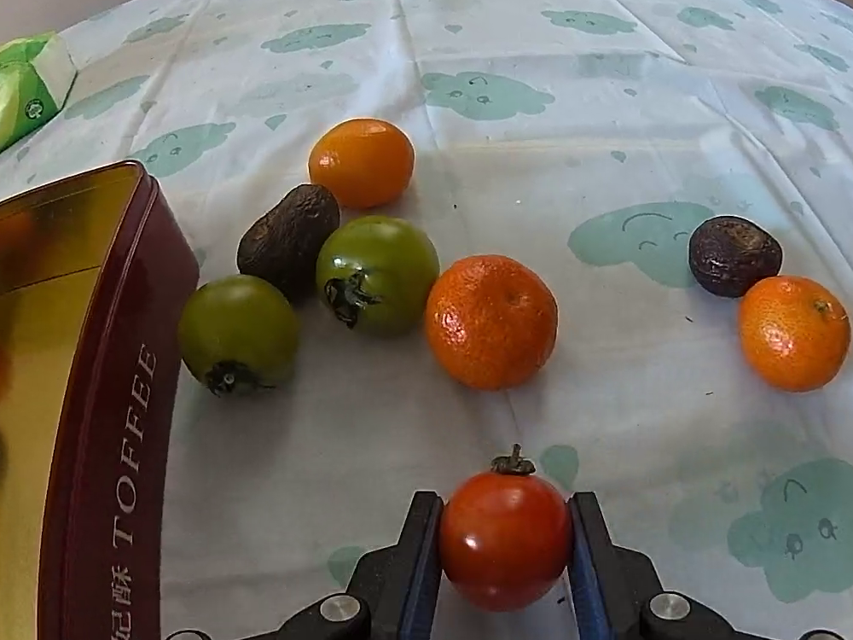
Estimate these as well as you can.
To get to the small red tomato at (507, 527), what vertical direction in the photo does the dark wrinkled fruit at (734, 254) need to move in?
down

Depth relative to the camera, the dark wrinkled fruit at (734, 254) vs the small red tomato at (507, 527): closer or farther?
farther

To be horizontally centred in the wrist-camera photo, does the dark wrinkled fruit at (734, 254) need to move right or left?
left

For grasp planning: is the width of the small red tomato at (507, 527) more than 5 centimetres?
no

hey, in this photo is the small red tomato at (507, 527) on the left or right side of the dark wrinkled fruit at (734, 254)?
left

